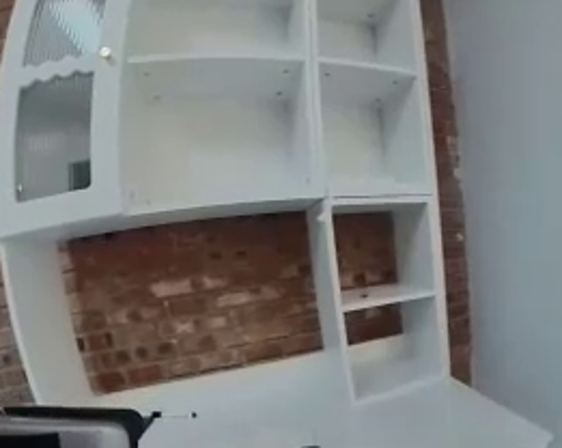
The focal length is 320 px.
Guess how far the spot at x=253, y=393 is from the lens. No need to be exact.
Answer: approx. 0.92 m
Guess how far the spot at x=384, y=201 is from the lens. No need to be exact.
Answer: approx. 0.77 m
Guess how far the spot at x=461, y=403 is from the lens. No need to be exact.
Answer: approx. 0.60 m
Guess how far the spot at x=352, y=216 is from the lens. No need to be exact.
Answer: approx. 1.07 m
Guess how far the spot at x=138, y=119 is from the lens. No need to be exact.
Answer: approx. 0.86 m
